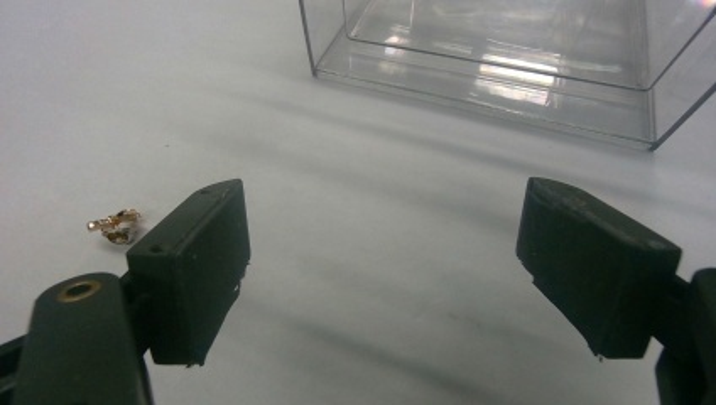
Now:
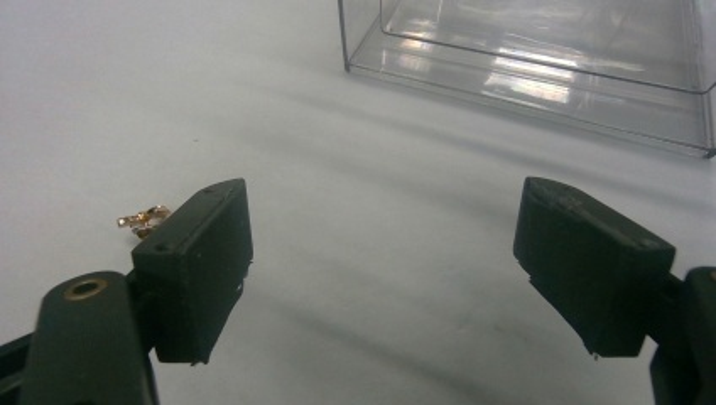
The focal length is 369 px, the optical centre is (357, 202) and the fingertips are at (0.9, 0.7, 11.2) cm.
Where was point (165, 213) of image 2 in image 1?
[135, 216]
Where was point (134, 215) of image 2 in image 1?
[104, 218]
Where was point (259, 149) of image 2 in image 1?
[229, 153]
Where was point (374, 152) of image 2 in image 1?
[341, 154]
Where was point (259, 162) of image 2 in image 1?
[230, 166]
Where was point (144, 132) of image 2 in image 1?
[114, 138]
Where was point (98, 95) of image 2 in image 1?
[70, 103]
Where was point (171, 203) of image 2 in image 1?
[142, 206]
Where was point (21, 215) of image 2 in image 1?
out of view
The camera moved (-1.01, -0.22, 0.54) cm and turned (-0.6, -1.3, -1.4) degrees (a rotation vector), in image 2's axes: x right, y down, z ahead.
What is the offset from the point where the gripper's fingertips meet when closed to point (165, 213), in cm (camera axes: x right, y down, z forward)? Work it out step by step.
Same point in image 1: (135, 216)
Lens distortion: small
Corrected for the turn = (135, 216) rotated by (0.6, 1.3, 1.4) degrees = (146, 207)
Shift in x = 146 - 165 = -19 px
Pixels from centre = 146 - 357 = -211 px
Depth = (focal length * move right - pixels from centre * move ahead) / shift = (369 * (-1.01) - (-211) * 0.54) / (-19) = (-372.69 - (-113.94)) / (-19) = -258.75 / (-19) = 13.6 cm
Right of the camera = (x - centre x) * depth / focal length = (165 - 357) * 13.6 / 369 = -7.1 cm
Down from the camera = (y - centre y) * depth / focal length = (213 - 202) * 13.6 / 369 = 0.4 cm
From the fingertips = (right, down, depth) - fingertips = (-7.1, 0.4, 13.6) - (0.9, 0.7, 11.2) = (-8.0, -0.3, 2.4) cm
Would closing now pinch that exact spot? no
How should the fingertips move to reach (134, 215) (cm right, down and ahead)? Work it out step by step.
Same point in image 1: (104, 218)
Lens distortion: small
Corrected for the turn = (104, 218) rotated by (0.6, 1.3, 1.4) degrees = (116, 208)
Shift in x = 116 - 134 = -18 px
Pixels from centre = 116 - 357 = -241 px
Depth = (focal length * move right - pixels from centre * move ahead) / shift = (369 * (-1.01) - (-241) * 0.54) / (-18) = (-372.69 - (-130.14)) / (-18) = -242.55 / (-18) = 13.5 cm
Right of the camera = (x - centre x) * depth / focal length = (134 - 357) * 13.5 / 369 = -8.2 cm
Down from the camera = (y - centre y) * depth / focal length = (215 - 202) * 13.5 / 369 = 0.5 cm
From the fingertips = (right, down, depth) - fingertips = (-8.2, 0.5, 13.5) - (0.9, 0.7, 11.2) = (-9.1, -0.2, 2.3) cm
Would closing now pinch that exact spot? no
